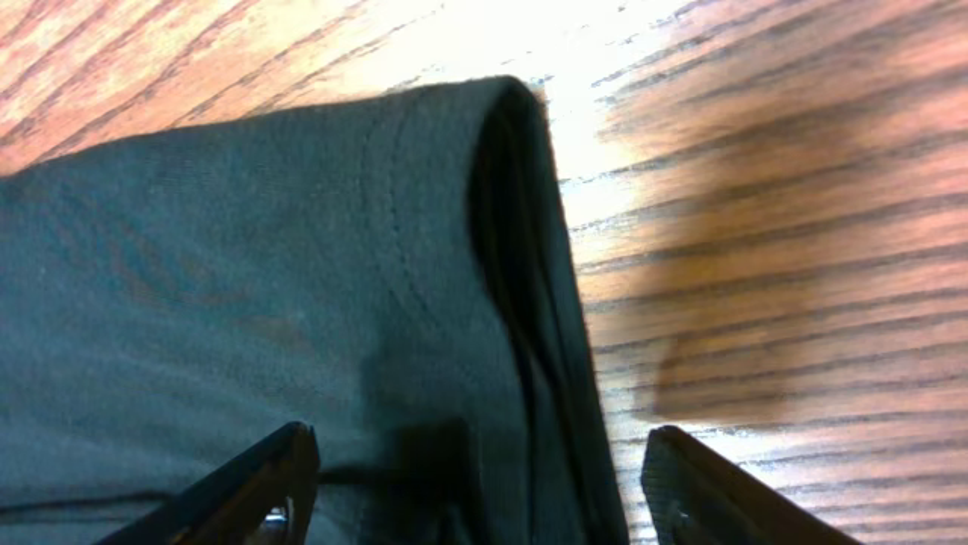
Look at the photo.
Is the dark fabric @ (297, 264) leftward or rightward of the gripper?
left
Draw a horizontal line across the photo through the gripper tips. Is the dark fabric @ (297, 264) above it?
yes
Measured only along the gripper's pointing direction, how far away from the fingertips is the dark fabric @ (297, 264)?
3.1 cm
